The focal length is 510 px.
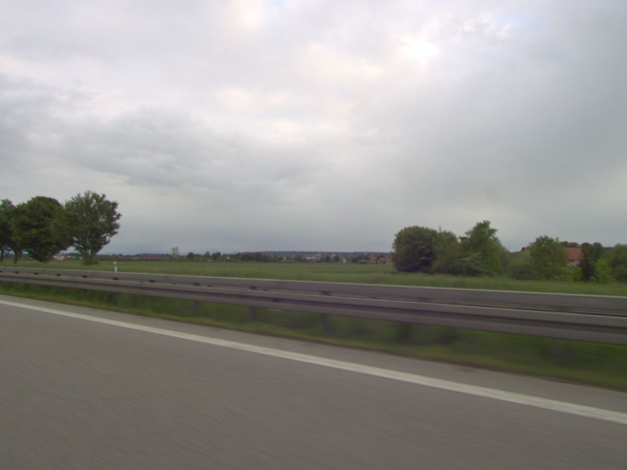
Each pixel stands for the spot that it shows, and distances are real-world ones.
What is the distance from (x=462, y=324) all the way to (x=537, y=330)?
0.98m

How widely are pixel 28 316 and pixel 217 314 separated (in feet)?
15.8

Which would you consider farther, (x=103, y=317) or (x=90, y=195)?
(x=90, y=195)

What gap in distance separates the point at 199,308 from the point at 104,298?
4.27 m

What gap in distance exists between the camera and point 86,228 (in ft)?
208

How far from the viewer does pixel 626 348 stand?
626 cm

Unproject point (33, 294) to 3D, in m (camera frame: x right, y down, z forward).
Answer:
(-9.55, 1.97, 17.48)

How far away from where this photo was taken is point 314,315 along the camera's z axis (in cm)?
957

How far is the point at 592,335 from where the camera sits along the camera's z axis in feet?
18.8

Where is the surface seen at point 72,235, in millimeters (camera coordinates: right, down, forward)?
(-30323, 74, 64473)

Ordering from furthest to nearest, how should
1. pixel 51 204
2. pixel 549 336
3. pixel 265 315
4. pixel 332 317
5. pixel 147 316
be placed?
1. pixel 51 204
2. pixel 147 316
3. pixel 265 315
4. pixel 332 317
5. pixel 549 336

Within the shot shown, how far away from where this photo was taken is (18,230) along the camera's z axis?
249 ft

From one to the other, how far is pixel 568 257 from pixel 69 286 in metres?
78.4

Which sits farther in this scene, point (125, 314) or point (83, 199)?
point (83, 199)

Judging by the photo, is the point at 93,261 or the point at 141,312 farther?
the point at 93,261

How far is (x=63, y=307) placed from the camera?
45.3 feet

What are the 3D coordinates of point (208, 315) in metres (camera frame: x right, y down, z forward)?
(-2.36, 1.78, 11.44)

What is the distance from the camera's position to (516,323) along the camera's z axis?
639 centimetres

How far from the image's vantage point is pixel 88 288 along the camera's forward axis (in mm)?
14723

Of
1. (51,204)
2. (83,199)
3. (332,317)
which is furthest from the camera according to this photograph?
(51,204)

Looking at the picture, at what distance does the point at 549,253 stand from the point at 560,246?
6.88 feet

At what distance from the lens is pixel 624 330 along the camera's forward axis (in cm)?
559

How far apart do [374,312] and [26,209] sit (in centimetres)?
7957
